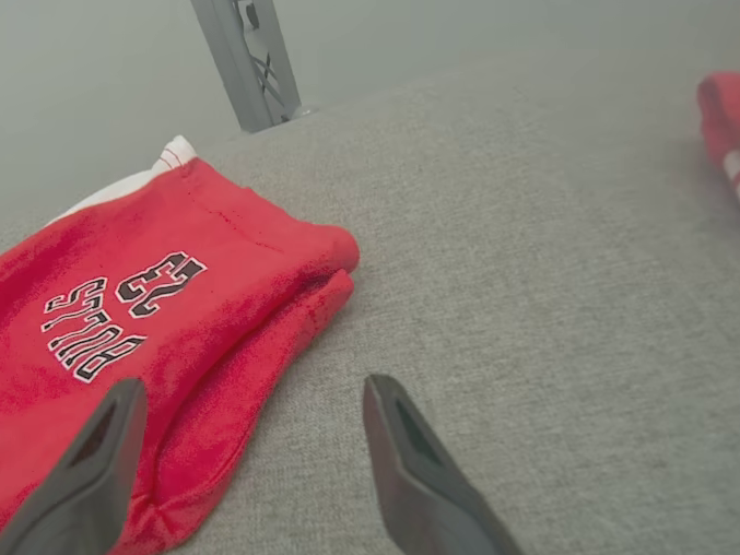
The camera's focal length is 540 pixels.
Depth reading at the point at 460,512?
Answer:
About 0.073 m.
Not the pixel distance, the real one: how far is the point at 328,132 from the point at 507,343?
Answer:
About 0.168 m.
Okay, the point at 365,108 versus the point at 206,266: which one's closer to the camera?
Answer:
The point at 206,266.
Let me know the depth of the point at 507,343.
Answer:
About 0.152 m.
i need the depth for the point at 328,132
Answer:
About 0.282 m.
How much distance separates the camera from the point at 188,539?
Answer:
About 0.120 m.
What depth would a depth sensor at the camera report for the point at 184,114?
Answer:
About 0.564 m.
